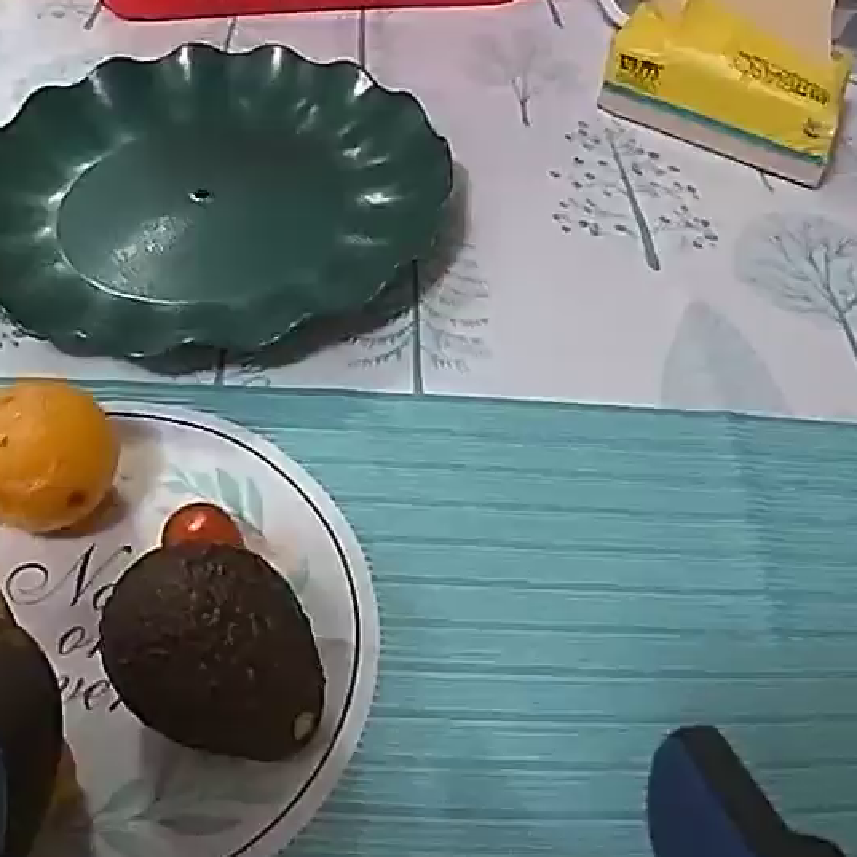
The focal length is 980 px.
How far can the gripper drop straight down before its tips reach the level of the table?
168mm

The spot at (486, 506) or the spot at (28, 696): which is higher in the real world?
the spot at (28, 696)

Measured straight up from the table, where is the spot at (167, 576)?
54mm

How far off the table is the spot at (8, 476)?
33mm

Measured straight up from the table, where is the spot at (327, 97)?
18mm

